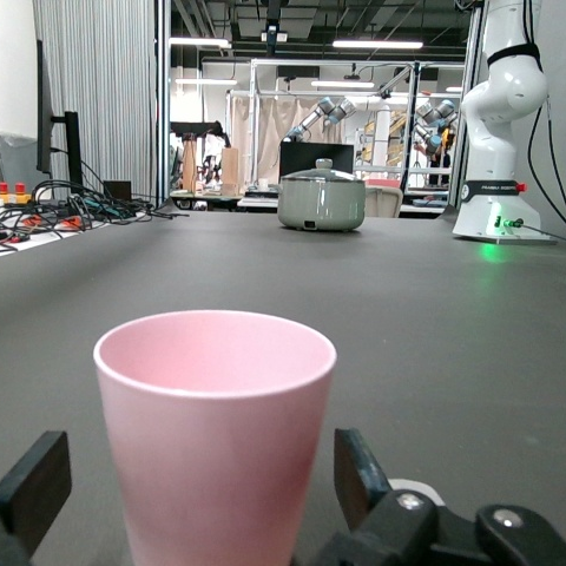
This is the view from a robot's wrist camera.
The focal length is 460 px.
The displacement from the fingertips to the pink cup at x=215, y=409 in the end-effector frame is 0.6 centimetres to the right, 3.7 centimetres up and 4.9 centimetres back.
